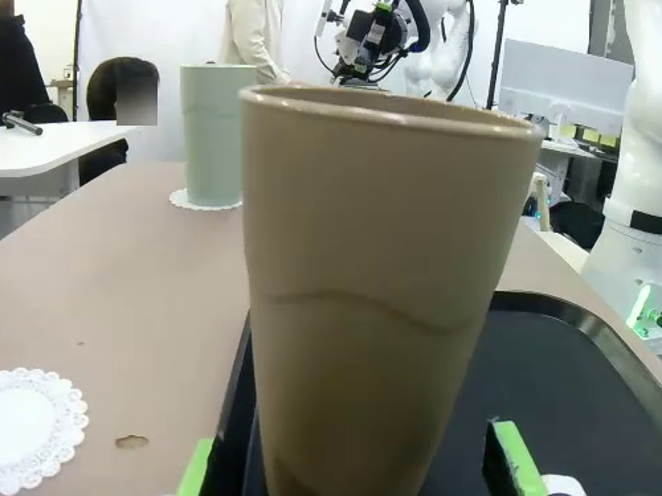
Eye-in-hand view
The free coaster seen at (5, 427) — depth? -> approximately 194 mm
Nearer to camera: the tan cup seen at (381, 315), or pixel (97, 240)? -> the tan cup seen at (381, 315)
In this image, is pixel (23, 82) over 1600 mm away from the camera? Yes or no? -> yes
